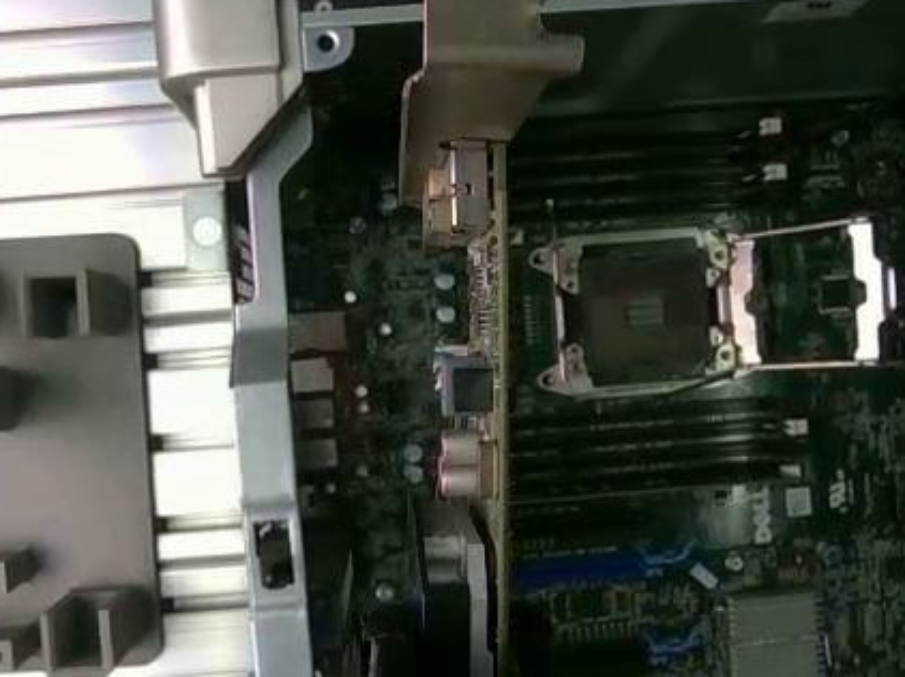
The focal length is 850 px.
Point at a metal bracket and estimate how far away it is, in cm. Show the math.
Position in the image: (228, 39)
Endpoints: (159, 75), (300, 67)
Span in pixels = sqrt((300 - 159)**2 + (75 - 67)**2) = 141 px
Actual span ~ 4.1 cm
Depth = focal length * actual span / span in pixels = 850 * 4.1 / 141 = 24.7 cm
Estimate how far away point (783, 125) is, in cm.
37.6
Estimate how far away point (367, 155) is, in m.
0.386
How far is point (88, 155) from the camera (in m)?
0.404
